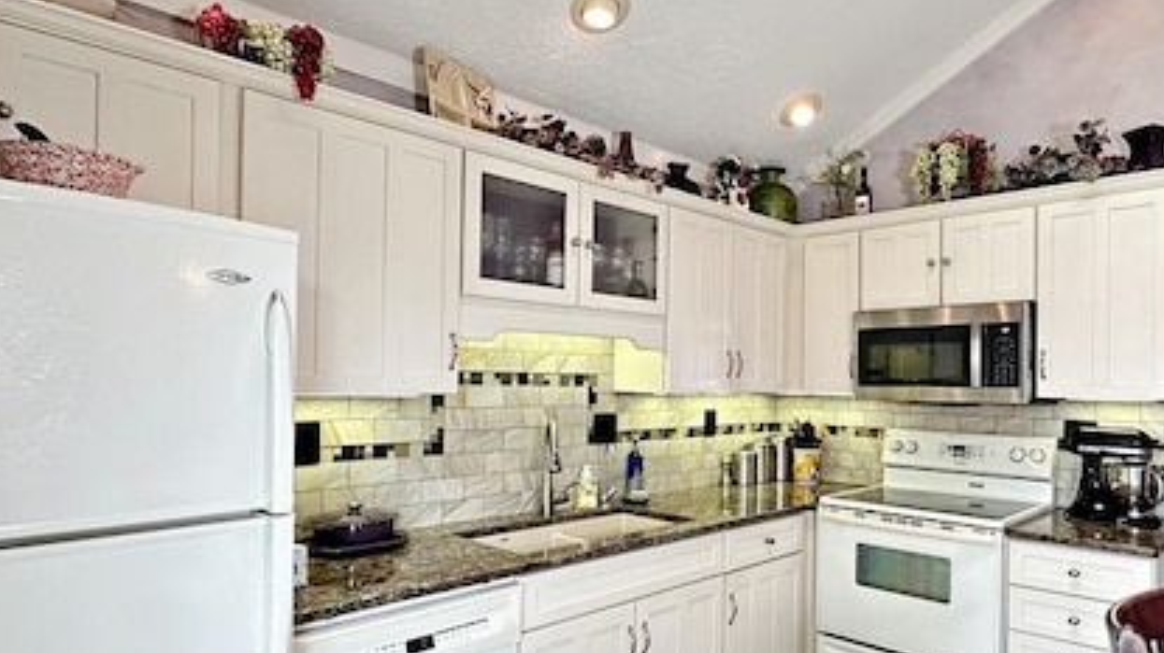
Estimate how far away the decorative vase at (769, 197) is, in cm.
391.6
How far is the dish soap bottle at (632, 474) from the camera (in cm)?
340.2
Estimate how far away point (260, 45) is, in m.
2.076
